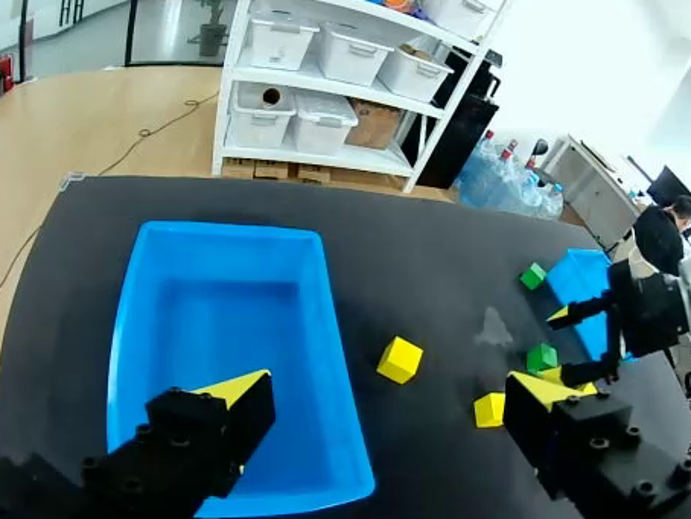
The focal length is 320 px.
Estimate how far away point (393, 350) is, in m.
0.292
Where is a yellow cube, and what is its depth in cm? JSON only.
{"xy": [401, 358], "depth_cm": 29.0}
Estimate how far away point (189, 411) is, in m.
0.065
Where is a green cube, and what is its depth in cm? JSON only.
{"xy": [544, 358], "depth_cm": 36.2}
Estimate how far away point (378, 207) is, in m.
0.476
